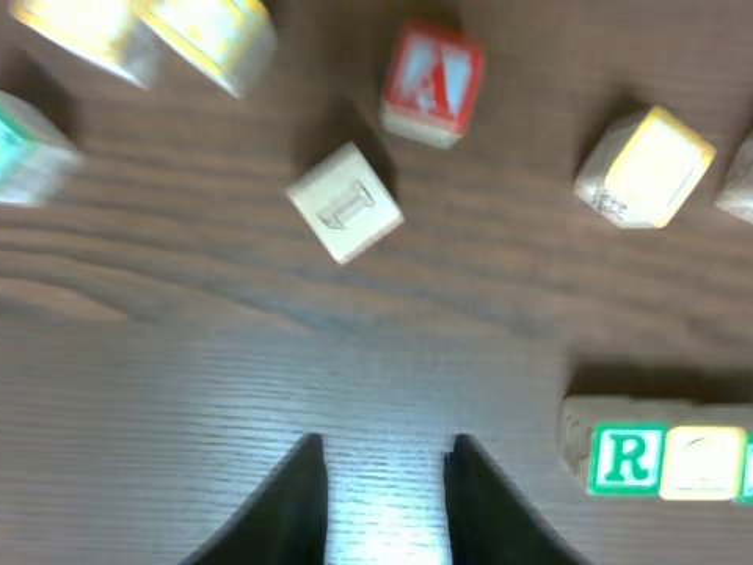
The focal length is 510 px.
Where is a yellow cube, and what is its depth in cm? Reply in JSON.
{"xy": [703, 448], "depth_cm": 19.8}
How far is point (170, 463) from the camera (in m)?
0.22
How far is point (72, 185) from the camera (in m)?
0.20
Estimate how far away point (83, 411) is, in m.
0.21
